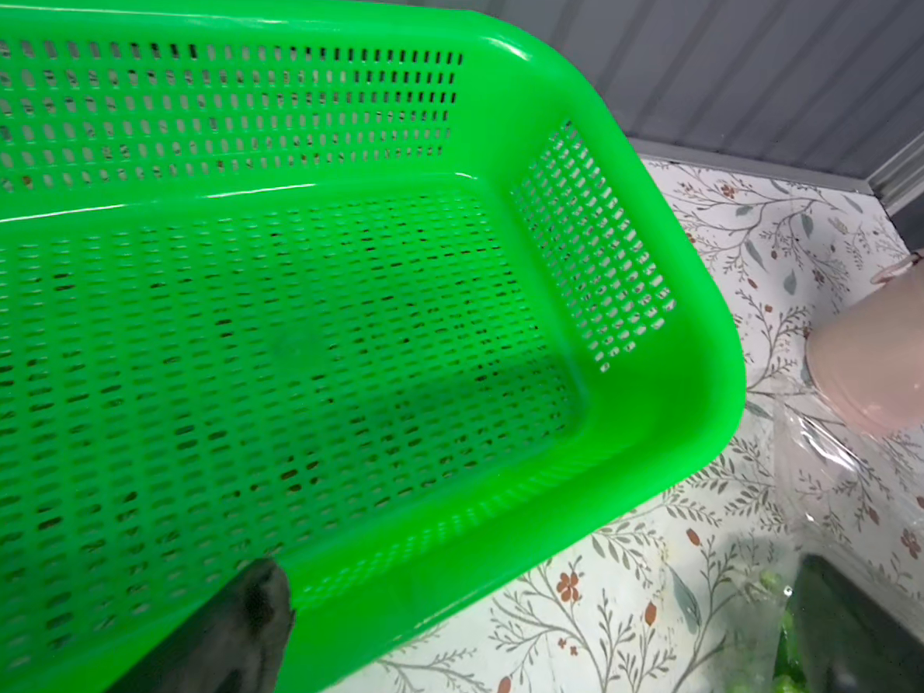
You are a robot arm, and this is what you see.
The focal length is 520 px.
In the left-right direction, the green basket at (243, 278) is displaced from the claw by 0.15 m to the left.
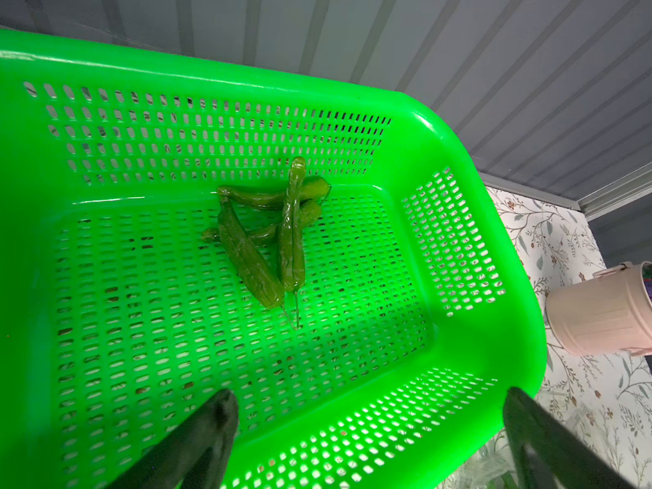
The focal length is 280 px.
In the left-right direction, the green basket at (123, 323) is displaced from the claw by 0.16 m to the left.
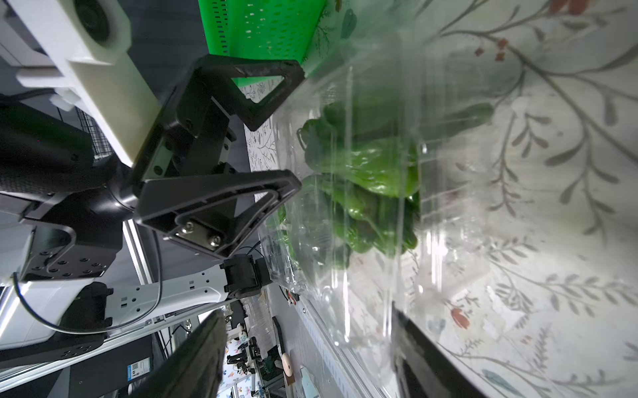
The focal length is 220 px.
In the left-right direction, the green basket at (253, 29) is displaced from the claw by 0.05 m to the left.
